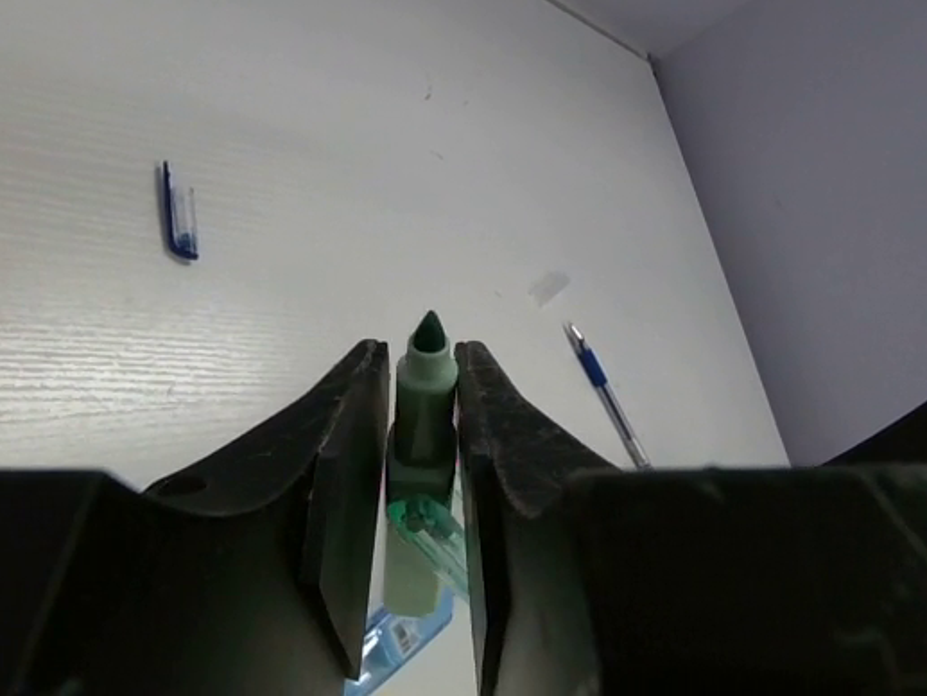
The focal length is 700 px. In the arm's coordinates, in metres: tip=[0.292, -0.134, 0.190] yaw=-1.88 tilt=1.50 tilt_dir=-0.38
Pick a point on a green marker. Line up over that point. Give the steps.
Green marker: at (425, 382)
Going straight down, the gripper lands at: (103, 514)
Gap right in the image ≈ -0.015 m (as if seen from straight overhead; perspective puts the point's pixel right of the landing spot)
Gap up in the image ≈ -0.018 m (as if seen from straight overhead; perspective puts the point's pixel above the landing spot)
Image right, in the arm's axes = (cos(yaw), sin(yaw)) = (cos(-1.88), sin(-1.88)) = (-0.304, -0.953)
Image up, in the arm's axes = (-sin(yaw), cos(yaw)) = (0.953, -0.304)
Move = gap right × image right + gap up × image up = -0.015 × (-0.304, -0.953) + (-0.018) × (0.953, -0.304) = (-0.013, 0.020) m
Target = tip + move = (0.292, -0.134) + (-0.013, 0.020) = (0.279, -0.114) m
Distance to move = √((-0.013)² + 0.020²) = 0.024 m
Lined up to begin with (within 0.02 m)? 0.024 ≥ 0.02, so no
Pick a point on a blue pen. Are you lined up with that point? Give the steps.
Blue pen: at (606, 390)
Going straight down, the gripper lands at: (103, 514)
Gap right in the image ≈ 0.337 m
Gap up in the image ≈ 0.151 m
Image right, in the arm's axes = (cos(yaw), sin(yaw)) = (cos(-1.88), sin(-1.88)) = (-0.304, -0.953)
Image up, in the arm's axes = (-sin(yaw), cos(yaw)) = (0.953, -0.304)
Move = gap right × image right + gap up × image up = 0.337 × (-0.304, -0.953) + 0.151 × (0.953, -0.304) = (0.041, -0.367) m
Target = tip + move = (0.292, -0.134) + (0.041, -0.367) = (0.333, -0.501) m
Distance to move = √(0.041² + (-0.367)²) = 0.369 m
Lined up (within 0.02 m)? 0.369 ≥ 0.02, so no
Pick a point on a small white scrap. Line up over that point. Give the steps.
Small white scrap: at (547, 287)
Going straight down, the gripper lands at: (103, 514)
Gap right in the image ≈ 0.277 m
Gap up in the image ≈ 0.217 m
Image right, in the arm's axes = (cos(yaw), sin(yaw)) = (cos(-1.88), sin(-1.88)) = (-0.304, -0.953)
Image up, in the arm's axes = (-sin(yaw), cos(yaw)) = (0.953, -0.304)
Move = gap right × image right + gap up × image up = 0.277 × (-0.304, -0.953) + 0.217 × (0.953, -0.304) = (0.123, -0.330) m
Target = tip + move = (0.292, -0.134) + (0.123, -0.330) = (0.415, -0.464) m
Distance to move = √(0.123² + (-0.330)²) = 0.352 m
Lined up to begin with (within 0.02 m)? 0.352 ≥ 0.02, so no
